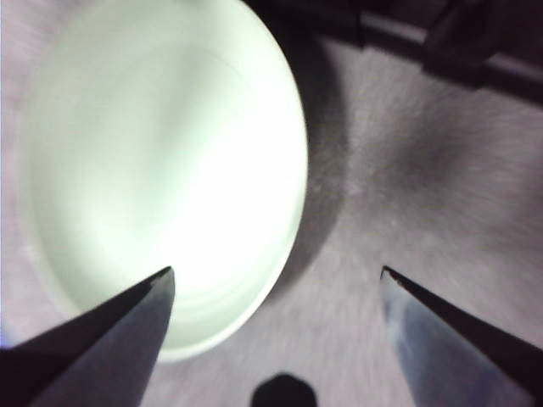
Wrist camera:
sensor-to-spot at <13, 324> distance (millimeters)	301
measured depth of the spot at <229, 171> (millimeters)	207
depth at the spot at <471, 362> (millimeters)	83
